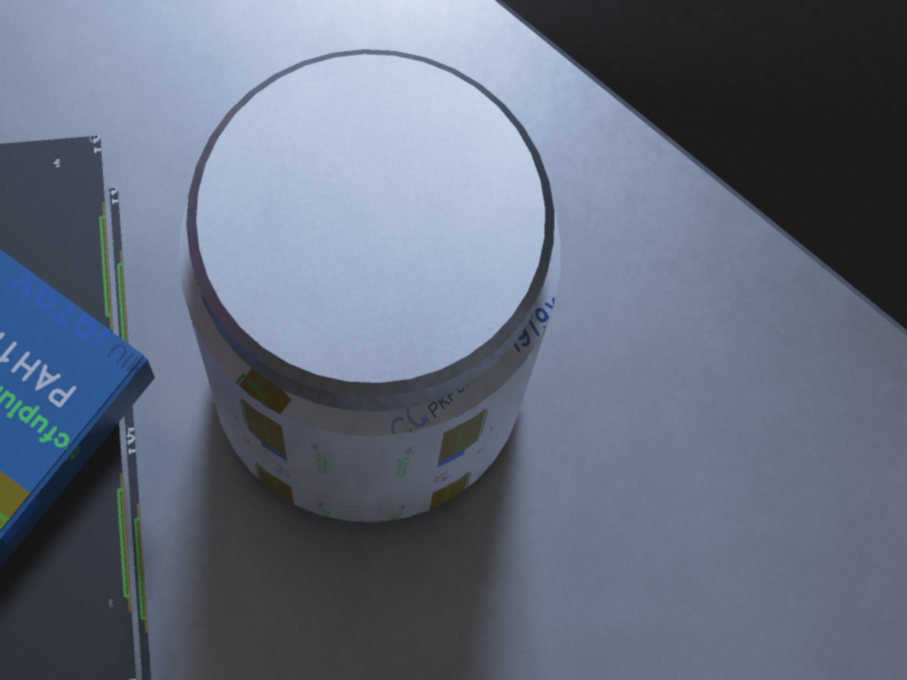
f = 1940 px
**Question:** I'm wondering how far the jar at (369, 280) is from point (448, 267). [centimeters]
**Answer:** Around 1.4 centimetres

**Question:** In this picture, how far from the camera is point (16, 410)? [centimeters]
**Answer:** Around 39.8 centimetres

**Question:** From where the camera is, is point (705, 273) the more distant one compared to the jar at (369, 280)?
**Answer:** Yes

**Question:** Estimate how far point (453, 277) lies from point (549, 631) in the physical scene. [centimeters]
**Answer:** Around 12.3 centimetres

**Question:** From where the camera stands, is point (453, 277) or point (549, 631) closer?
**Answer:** Point (453, 277)

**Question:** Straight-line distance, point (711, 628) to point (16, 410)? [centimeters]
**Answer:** Around 16.3 centimetres

